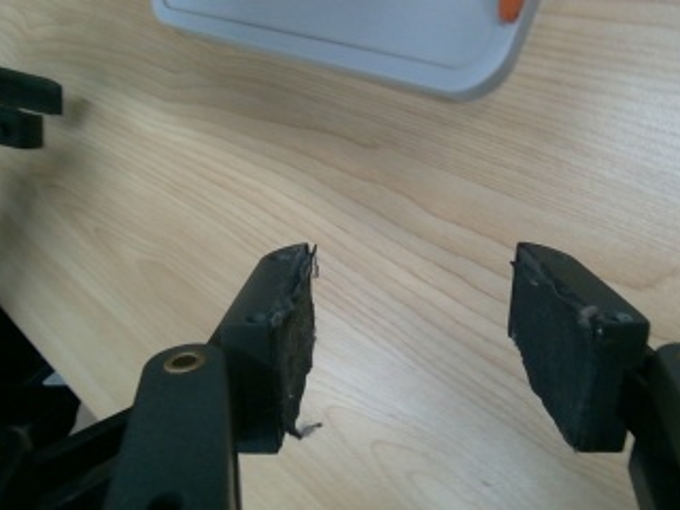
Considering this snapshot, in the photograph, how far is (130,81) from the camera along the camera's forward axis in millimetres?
332

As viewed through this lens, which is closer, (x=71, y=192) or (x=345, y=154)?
(x=345, y=154)

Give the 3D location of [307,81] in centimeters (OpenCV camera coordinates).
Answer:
(-1.7, -9.0, 24.2)

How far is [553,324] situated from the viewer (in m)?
0.08

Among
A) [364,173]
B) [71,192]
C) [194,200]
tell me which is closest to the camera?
[364,173]

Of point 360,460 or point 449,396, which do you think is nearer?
point 449,396

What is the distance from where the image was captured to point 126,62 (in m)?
0.34

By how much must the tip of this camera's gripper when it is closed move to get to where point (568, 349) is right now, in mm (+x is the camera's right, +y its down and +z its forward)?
(21, 10, -36)

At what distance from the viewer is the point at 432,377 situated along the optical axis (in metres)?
0.20

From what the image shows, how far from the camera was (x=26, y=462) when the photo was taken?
0.191 feet

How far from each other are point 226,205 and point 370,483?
170mm

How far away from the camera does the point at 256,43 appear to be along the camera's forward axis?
250 millimetres

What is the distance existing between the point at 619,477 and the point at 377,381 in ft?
0.34

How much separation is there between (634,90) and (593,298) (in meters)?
0.12

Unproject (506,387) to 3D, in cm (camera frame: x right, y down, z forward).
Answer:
(6.8, 5.4, 18.2)

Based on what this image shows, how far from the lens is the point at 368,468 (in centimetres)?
21.9

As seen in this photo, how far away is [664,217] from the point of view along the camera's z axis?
0.15 m

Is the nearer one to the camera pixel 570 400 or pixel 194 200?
pixel 570 400

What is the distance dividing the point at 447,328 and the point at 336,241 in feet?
0.23

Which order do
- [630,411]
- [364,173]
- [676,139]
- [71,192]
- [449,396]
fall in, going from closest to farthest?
[630,411]
[676,139]
[449,396]
[364,173]
[71,192]

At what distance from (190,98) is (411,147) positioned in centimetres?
16.1

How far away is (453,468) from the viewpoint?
19.5 centimetres

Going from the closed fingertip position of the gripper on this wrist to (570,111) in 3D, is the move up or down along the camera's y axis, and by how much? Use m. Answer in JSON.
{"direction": "up", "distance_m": 0.061}

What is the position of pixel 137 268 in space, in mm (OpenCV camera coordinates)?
(-137, 9, 326)

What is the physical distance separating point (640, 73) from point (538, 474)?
0.507ft

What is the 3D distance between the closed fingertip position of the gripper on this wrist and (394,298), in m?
0.10

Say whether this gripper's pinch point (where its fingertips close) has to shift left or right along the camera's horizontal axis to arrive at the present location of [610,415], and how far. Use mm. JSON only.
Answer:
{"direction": "right", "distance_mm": 26}
